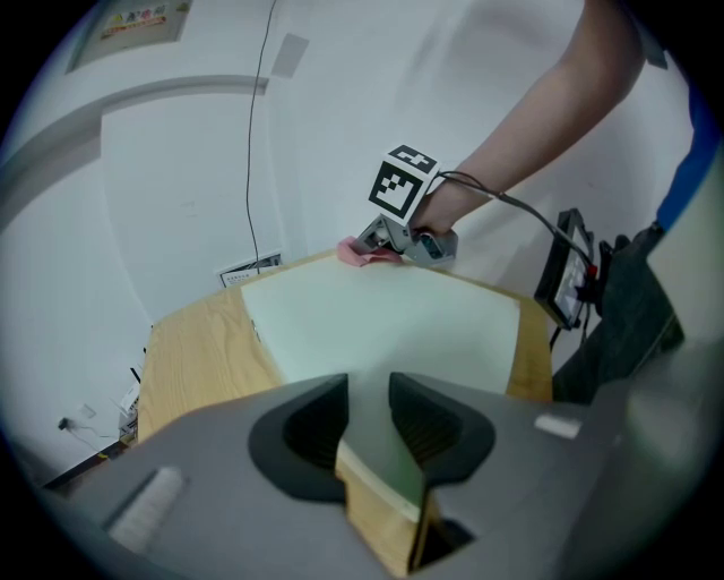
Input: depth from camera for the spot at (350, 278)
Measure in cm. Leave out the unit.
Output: 24.9
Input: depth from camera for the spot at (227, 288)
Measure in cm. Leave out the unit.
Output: 35.7
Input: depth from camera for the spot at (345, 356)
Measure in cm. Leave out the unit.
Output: 13.7
